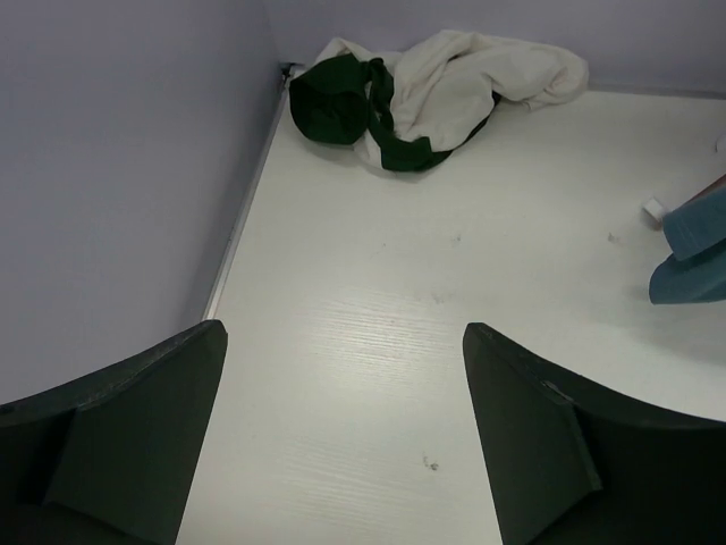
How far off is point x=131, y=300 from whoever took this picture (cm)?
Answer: 45.0 centimeters
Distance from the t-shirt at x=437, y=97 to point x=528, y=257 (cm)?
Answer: 26.4 centimeters
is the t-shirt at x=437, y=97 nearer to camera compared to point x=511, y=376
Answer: No
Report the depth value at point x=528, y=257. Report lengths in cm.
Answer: 54.9 centimeters
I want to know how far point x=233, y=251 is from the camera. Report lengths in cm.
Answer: 59.7 centimeters
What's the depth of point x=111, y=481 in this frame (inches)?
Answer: 3.3 inches
